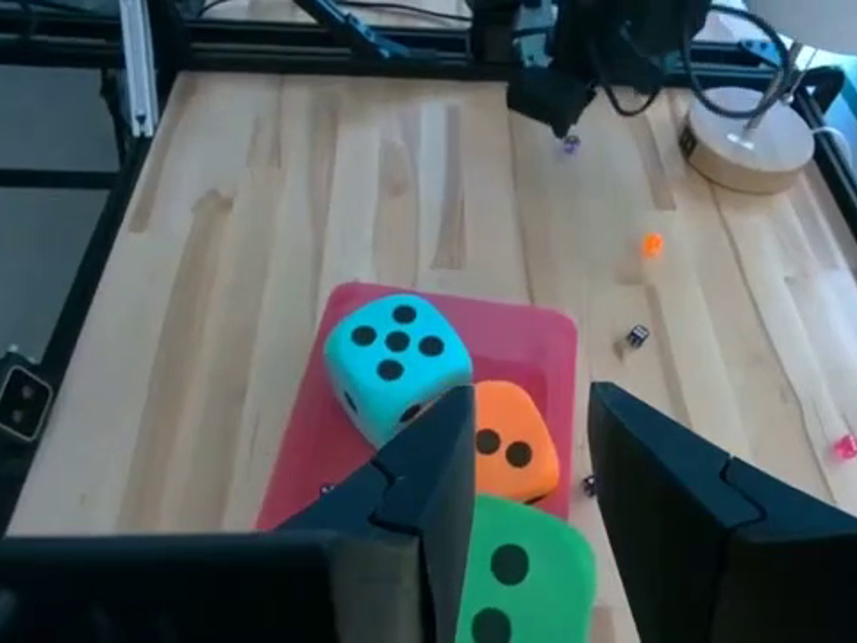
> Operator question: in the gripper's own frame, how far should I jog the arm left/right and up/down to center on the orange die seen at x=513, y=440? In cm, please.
Right 1 cm; down 14 cm.
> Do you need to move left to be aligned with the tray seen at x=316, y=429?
Yes.
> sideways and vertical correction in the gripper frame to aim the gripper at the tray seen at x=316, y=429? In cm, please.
Left 14 cm; down 18 cm.
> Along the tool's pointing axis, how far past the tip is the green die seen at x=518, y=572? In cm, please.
About 10 cm.
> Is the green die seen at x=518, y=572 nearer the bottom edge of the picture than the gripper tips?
Yes.
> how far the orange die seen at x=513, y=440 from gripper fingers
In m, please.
About 0.26 m.
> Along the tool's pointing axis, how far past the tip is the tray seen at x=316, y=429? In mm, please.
About 287 mm.
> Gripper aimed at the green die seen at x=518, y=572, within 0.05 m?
No.
